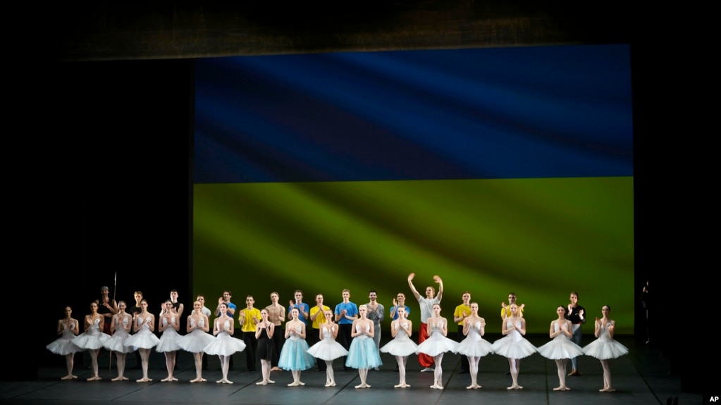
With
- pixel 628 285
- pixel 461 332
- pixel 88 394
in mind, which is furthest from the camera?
pixel 628 285

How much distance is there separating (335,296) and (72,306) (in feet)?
20.8

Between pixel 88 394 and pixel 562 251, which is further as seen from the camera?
pixel 562 251

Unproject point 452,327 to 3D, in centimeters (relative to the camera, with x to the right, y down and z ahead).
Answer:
(219, 297, 2108)

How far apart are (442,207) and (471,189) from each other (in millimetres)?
824

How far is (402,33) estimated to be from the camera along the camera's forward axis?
41.1ft

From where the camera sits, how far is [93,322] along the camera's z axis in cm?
1516

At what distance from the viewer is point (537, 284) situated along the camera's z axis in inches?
821

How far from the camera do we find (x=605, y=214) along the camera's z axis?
20.7 m

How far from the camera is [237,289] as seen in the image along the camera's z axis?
21812 millimetres

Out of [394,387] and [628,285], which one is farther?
[628,285]

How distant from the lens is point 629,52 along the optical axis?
20625mm

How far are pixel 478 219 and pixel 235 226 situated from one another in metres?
5.96

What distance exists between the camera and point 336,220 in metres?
21.6

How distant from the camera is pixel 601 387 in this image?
13.9m

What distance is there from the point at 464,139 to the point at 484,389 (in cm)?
891

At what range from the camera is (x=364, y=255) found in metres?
21.4

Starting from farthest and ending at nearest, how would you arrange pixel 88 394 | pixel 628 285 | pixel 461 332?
pixel 628 285 > pixel 461 332 > pixel 88 394

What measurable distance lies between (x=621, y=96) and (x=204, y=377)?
1166cm

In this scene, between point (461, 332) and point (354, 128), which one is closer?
point (461, 332)

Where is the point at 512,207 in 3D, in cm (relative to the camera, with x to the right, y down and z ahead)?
(360, 12, 2105)

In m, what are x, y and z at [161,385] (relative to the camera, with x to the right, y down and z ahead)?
(-3.20, 2.94, 14.27)

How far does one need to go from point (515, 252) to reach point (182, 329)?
313 inches
